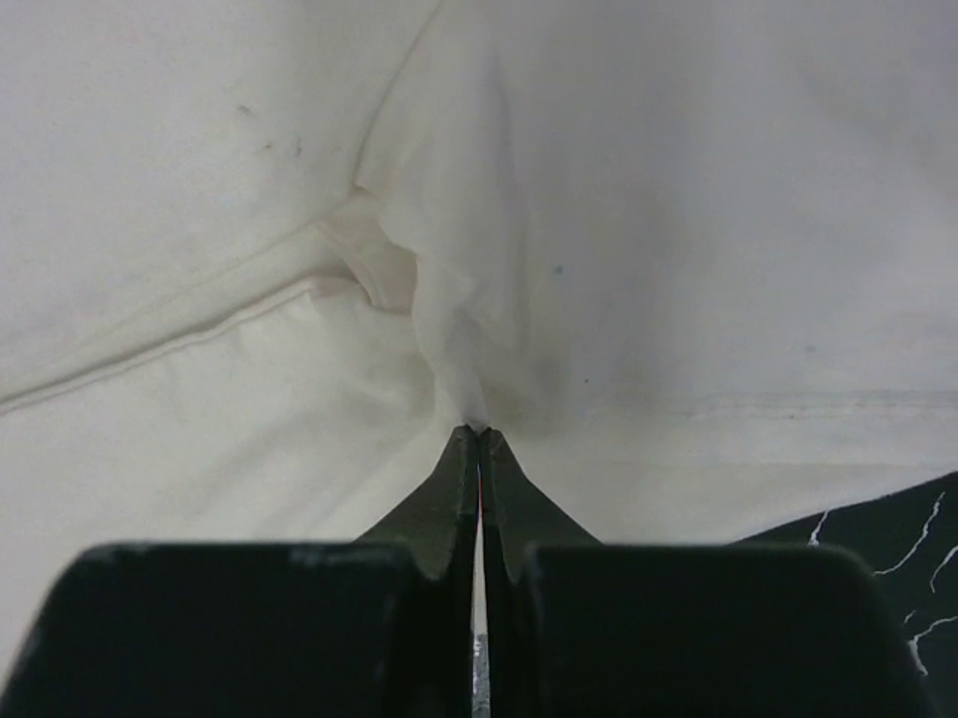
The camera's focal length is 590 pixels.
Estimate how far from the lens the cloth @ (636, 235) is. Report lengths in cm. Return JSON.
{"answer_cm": 14.7}
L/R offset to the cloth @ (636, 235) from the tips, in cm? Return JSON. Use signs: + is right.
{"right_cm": 4.0}
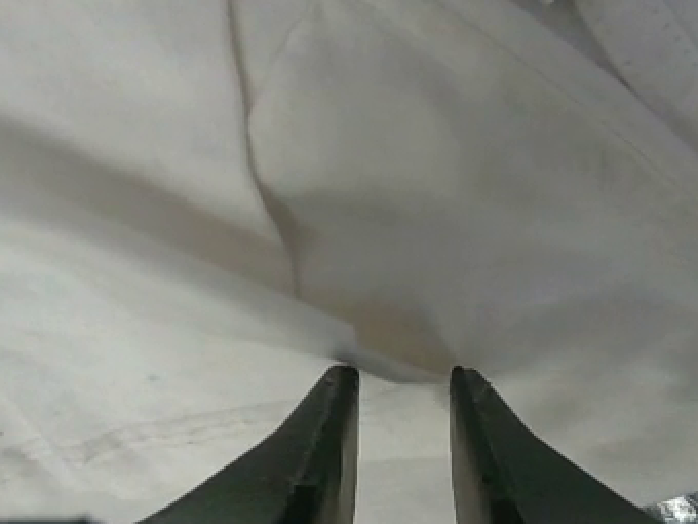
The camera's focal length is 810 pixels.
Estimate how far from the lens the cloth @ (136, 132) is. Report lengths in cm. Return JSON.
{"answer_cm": 14.2}
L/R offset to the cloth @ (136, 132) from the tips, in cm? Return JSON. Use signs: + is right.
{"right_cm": -4.7}
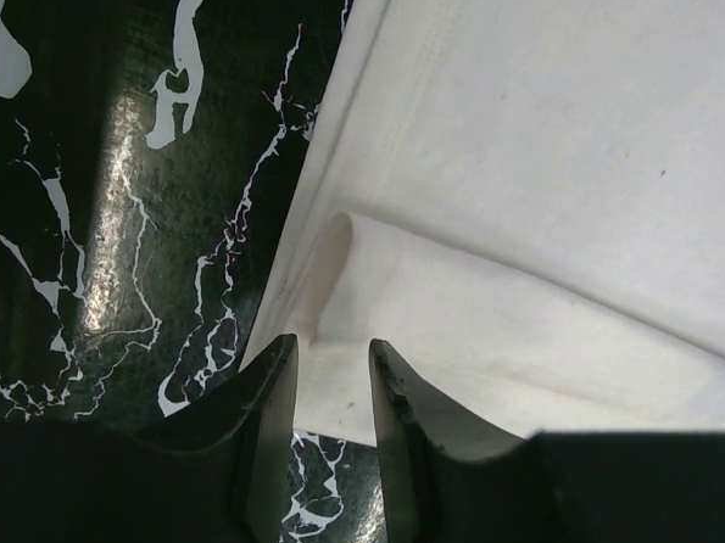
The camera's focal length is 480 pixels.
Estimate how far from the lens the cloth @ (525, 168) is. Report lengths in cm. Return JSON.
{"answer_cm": 16.9}
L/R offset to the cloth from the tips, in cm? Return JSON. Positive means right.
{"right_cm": 6.8}
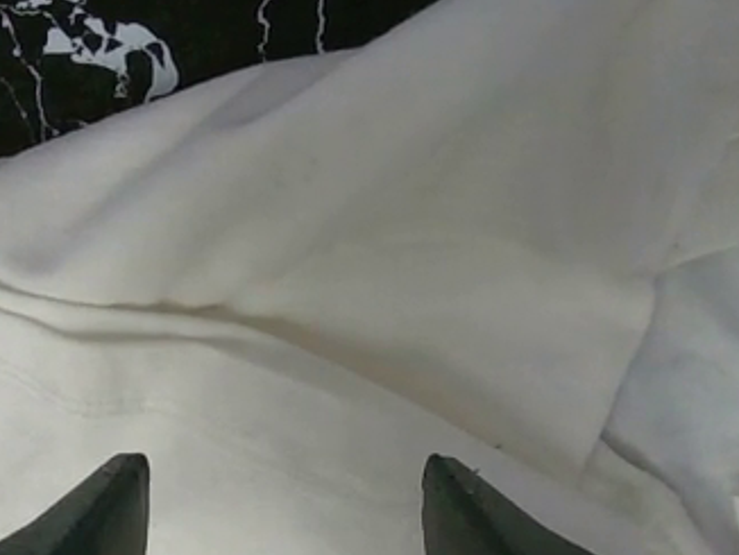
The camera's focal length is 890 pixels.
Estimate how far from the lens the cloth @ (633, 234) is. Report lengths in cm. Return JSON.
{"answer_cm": 16.9}
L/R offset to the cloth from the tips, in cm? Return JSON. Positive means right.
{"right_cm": 6.7}
